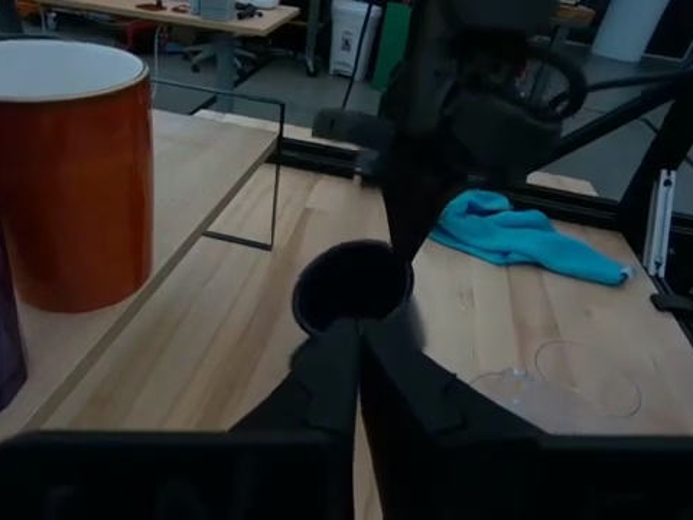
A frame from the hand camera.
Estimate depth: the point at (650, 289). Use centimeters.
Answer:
63.4
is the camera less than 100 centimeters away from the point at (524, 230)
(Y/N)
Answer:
Y
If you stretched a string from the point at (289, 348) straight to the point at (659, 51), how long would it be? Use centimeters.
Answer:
623.1
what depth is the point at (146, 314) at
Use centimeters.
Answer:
45.3
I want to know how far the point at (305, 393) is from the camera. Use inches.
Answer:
2.7
